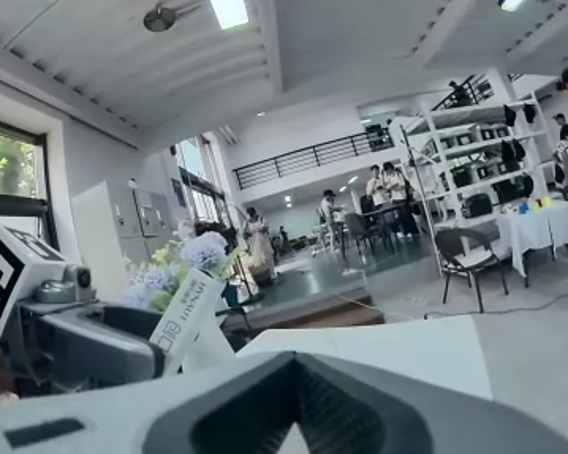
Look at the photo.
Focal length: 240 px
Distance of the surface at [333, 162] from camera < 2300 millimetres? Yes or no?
No.
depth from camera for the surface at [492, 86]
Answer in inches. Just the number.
106.7
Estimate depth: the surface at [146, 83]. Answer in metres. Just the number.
2.058
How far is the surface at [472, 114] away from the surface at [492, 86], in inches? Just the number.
55.6
